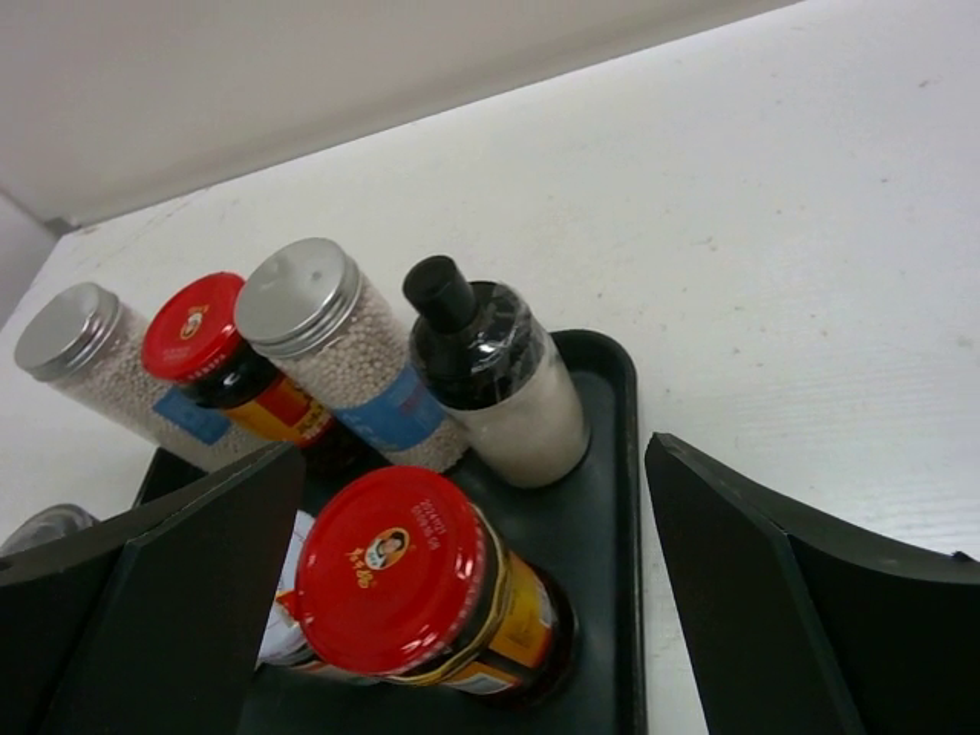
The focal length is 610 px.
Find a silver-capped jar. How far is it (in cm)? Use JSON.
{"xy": [311, 313], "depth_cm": 24.8}
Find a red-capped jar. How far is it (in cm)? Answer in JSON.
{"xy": [414, 596], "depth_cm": 17.9}
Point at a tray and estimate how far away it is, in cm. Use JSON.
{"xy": [576, 527], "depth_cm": 31.5}
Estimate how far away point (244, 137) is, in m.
0.67
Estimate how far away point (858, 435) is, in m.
0.29
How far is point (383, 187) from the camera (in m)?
0.55
